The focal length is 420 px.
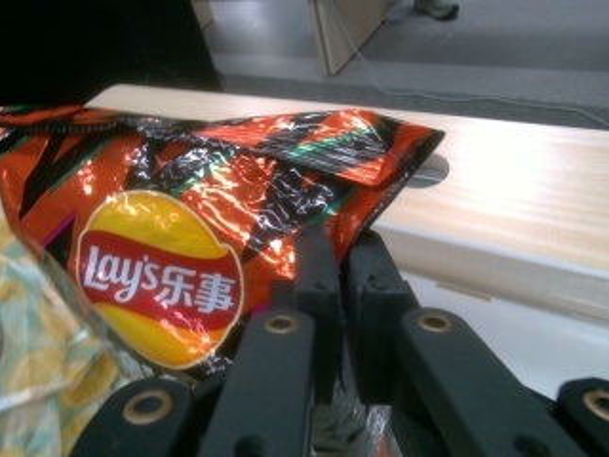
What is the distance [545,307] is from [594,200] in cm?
11.0

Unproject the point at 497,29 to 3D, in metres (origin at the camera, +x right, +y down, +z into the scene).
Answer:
(0.816, -0.842, 1.759)

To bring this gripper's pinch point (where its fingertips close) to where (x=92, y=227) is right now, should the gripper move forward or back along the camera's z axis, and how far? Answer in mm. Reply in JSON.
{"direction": "forward", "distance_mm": 22}

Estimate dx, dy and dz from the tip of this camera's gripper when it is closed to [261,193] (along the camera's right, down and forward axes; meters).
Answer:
(-0.019, -0.017, 0.009)

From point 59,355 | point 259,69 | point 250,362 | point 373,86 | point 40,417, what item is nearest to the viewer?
point 250,362

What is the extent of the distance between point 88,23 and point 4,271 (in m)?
1.27

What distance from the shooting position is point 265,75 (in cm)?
191.9

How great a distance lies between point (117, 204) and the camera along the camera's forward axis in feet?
0.44

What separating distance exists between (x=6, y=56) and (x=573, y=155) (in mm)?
1313

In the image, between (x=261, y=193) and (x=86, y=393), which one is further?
(x=86, y=393)

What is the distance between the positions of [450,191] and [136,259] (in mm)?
289

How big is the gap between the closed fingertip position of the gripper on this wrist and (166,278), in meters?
0.05

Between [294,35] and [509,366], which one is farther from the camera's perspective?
[294,35]

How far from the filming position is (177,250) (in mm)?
120

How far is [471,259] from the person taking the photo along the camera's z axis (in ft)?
0.88

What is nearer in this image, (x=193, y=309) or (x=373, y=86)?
(x=193, y=309)

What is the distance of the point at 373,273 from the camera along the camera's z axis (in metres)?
0.09

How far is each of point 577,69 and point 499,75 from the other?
249 millimetres

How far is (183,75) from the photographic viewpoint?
1.48 metres

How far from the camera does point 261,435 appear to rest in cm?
4.8

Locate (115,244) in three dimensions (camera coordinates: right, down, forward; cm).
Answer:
(-6.0, 0.5, 13.0)

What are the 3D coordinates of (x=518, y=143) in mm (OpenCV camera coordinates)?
(191, -76, 372)

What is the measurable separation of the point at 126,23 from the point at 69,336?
1374 millimetres

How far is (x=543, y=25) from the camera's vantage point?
1.71 metres

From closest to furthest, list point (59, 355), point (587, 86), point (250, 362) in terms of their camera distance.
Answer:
1. point (250, 362)
2. point (59, 355)
3. point (587, 86)

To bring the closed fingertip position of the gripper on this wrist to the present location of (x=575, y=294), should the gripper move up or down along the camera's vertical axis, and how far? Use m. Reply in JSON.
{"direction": "down", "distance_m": 0.032}

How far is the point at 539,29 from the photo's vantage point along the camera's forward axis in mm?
1690
